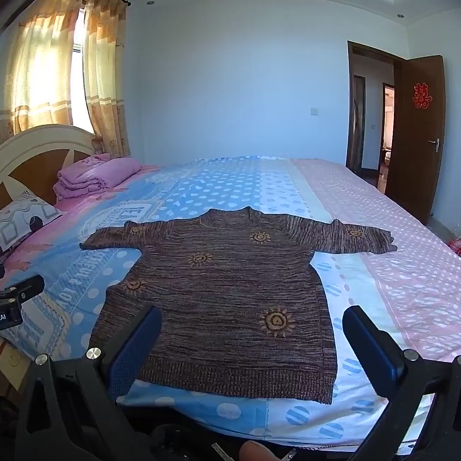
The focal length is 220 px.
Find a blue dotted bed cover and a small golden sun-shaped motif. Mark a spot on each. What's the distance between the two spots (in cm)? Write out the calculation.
Blue dotted bed cover: at (313, 423), depth: about 19.3 cm
Small golden sun-shaped motif: at (277, 322), depth: about 32.1 cm
Offset in the image plane: about 10.7 cm
Depth offset = 32.1 - 19.3 = 12.8 cm
Total distance = sqrt(offset in the image plane^2 + depth offset^2) = sqrt(10.7^2 + 12.8^2) = 16.7 cm
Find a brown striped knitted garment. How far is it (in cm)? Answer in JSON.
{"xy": [232, 280], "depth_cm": 40.3}
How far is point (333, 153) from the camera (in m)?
2.309
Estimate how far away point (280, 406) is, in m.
0.217
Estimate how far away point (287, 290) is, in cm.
37.7
